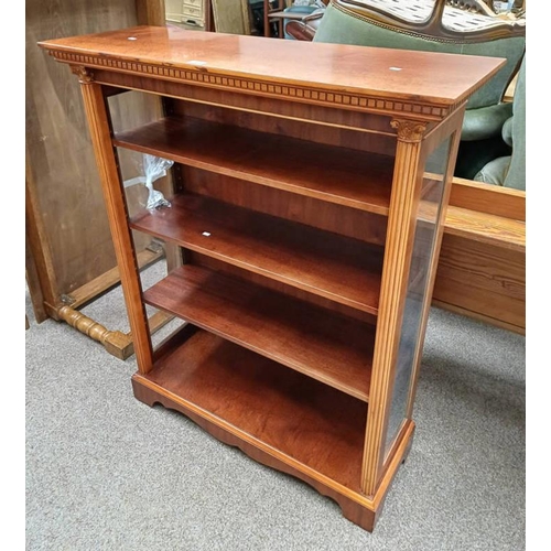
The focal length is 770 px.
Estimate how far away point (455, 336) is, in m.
2.745
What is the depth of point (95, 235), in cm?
290.4
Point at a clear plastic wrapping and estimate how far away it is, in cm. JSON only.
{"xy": [150, 176], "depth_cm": 232.2}
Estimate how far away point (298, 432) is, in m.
2.176
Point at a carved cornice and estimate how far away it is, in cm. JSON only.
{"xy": [258, 86], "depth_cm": 163.1}
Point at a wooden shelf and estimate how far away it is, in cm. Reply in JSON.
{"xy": [270, 161], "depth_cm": 186.3}
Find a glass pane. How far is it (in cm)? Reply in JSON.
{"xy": [418, 285], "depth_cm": 188.7}
